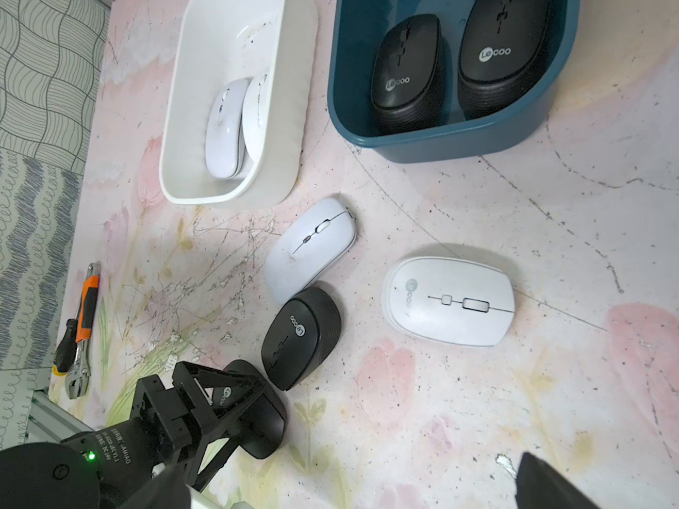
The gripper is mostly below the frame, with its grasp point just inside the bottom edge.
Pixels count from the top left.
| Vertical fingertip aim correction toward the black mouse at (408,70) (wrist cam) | up |
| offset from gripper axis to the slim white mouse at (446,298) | right by 7 centimetres / down by 3 centimetres |
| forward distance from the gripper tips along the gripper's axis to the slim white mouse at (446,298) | 15 centimetres |
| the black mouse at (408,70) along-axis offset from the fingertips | 25 centimetres |
